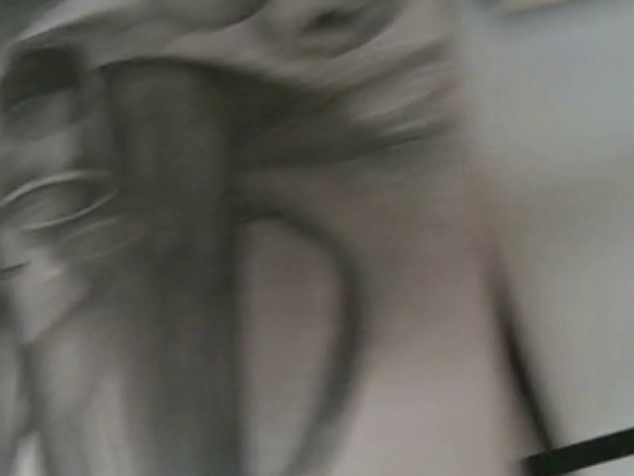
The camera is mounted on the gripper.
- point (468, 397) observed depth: 13.1 cm
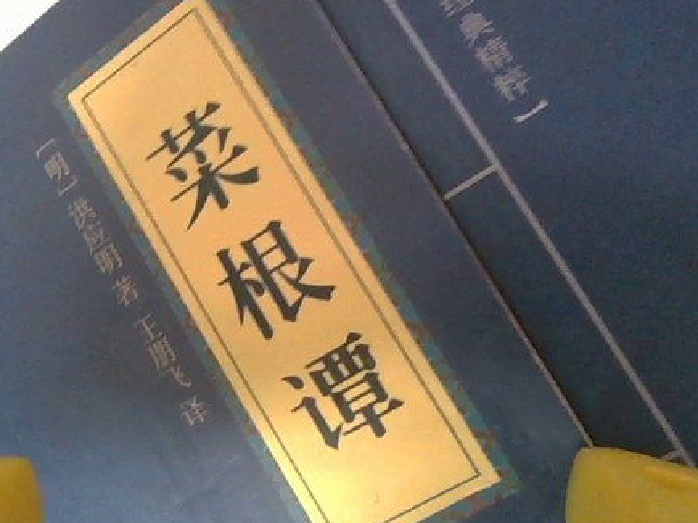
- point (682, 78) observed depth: 9.4 cm
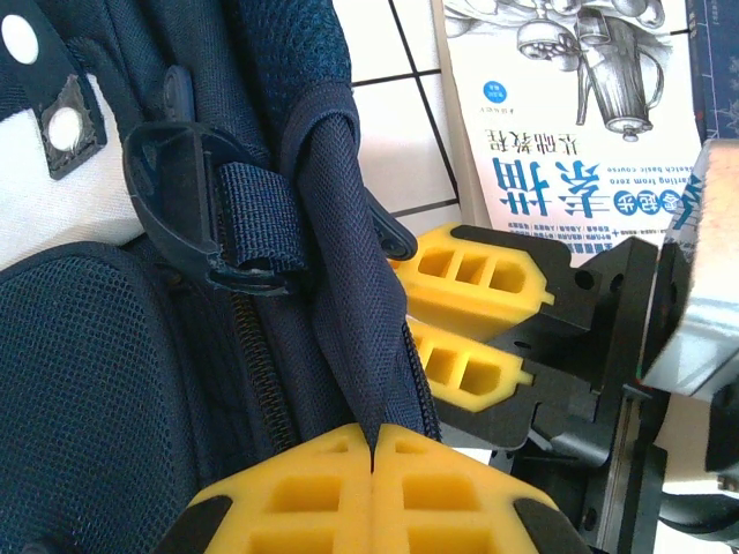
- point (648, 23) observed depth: 35.7 cm
